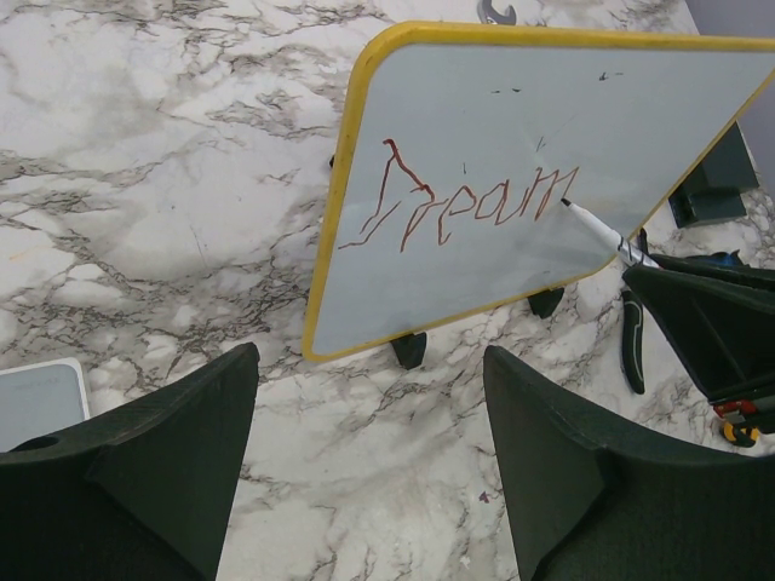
(1) Which way would a fan aimed from the writing at (491,206) at the white marker at (612,239) push the air, left or right as seen by the camera?
Solution: right
(2) After a horizontal flip of the image, would the white marker at (612,239) sit on the left side of the writing at (491,206)?
Solution: yes
